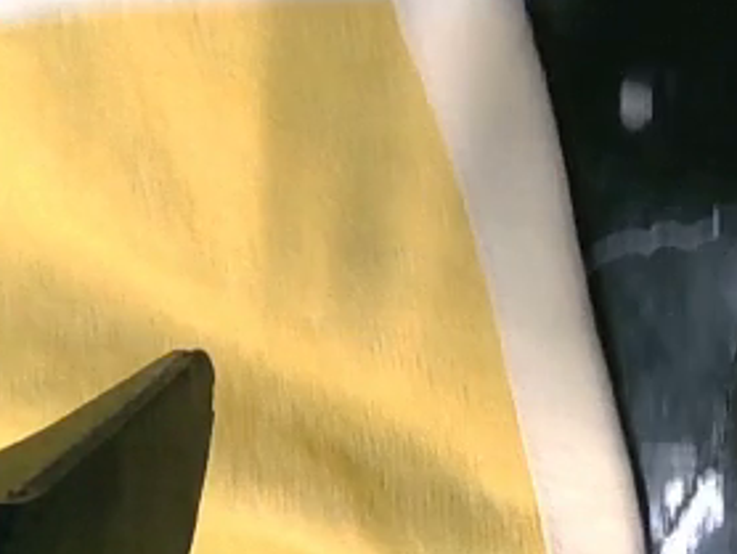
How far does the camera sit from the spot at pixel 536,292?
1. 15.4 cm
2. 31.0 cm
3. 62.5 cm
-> 1. 15.4 cm
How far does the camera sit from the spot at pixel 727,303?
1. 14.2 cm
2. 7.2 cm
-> 1. 14.2 cm
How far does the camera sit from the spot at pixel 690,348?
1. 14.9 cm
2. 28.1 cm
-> 1. 14.9 cm
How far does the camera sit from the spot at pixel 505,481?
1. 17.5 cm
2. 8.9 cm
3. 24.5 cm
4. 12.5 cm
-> 1. 17.5 cm
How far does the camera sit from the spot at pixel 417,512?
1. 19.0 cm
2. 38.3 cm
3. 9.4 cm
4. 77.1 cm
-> 1. 19.0 cm
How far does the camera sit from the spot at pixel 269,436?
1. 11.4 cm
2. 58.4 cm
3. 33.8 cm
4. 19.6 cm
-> 4. 19.6 cm
